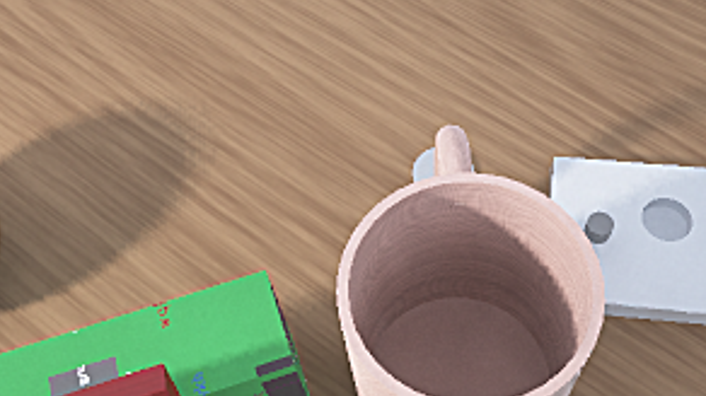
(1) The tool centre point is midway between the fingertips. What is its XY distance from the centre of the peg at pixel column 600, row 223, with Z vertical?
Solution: About 0.14 m.
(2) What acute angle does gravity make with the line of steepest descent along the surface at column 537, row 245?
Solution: About 0 deg.
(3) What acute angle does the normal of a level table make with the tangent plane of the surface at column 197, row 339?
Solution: About 90 deg.
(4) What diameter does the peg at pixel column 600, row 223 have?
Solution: About 0.01 m.
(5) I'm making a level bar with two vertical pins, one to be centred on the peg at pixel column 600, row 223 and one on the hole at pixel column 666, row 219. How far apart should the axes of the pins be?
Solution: About 0.03 m.
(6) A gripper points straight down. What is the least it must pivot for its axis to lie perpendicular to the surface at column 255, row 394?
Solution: About 90 deg.
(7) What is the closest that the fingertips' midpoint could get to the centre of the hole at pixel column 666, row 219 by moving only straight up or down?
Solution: About 0.15 m.
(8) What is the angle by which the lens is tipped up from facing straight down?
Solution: About 31 deg.
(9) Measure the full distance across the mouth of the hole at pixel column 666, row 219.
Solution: About 0.02 m.
